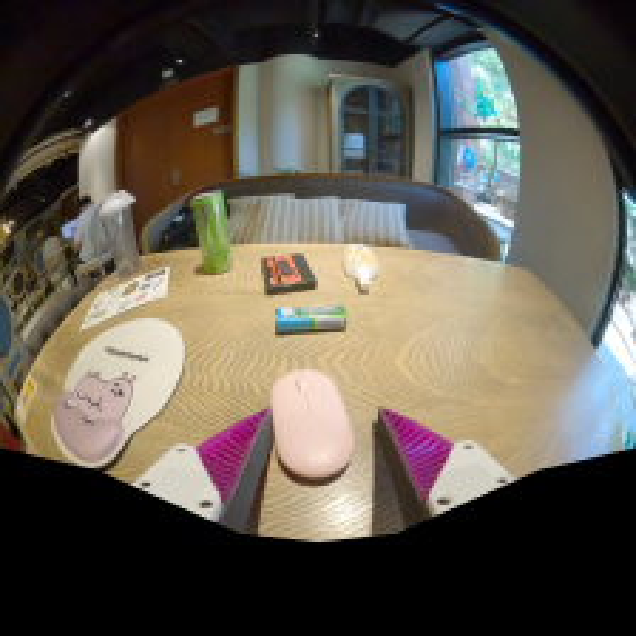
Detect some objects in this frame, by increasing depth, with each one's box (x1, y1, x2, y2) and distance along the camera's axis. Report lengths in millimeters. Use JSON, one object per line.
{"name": "blue green battery pack", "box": [275, 307, 346, 335], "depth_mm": 286}
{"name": "green beverage can", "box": [193, 190, 233, 273], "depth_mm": 360}
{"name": "clear plastic pitcher", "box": [99, 190, 139, 278], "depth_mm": 395}
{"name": "white sticker sheet", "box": [80, 267, 170, 329], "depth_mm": 409}
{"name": "striped pillow", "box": [341, 199, 412, 247], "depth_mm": 1119}
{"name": "striped pillow", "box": [253, 196, 344, 244], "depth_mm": 1140}
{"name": "gray sofa", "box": [139, 173, 500, 261], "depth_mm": 1224}
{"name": "striped pillow", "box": [227, 193, 295, 244], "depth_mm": 1284}
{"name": "glass door cabinet", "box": [327, 77, 412, 179], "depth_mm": 1818}

